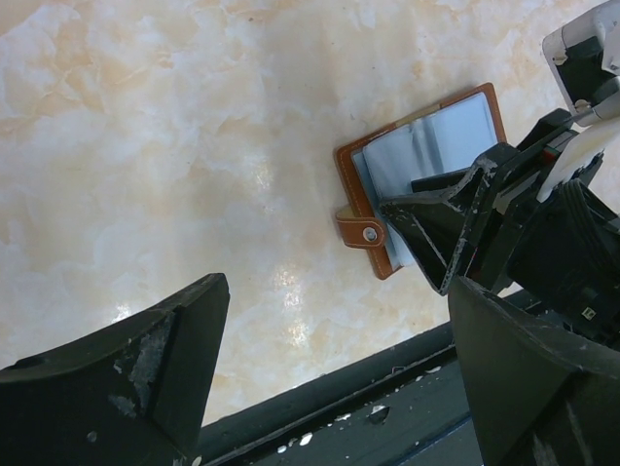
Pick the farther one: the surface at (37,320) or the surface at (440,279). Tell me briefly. The surface at (440,279) is further.
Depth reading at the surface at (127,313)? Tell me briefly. 9.4 inches, roughly.
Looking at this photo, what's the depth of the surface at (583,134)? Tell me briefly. Approximately 6.9 inches.
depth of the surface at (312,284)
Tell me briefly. Its depth is about 11.5 inches.
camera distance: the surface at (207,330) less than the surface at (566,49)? Yes.
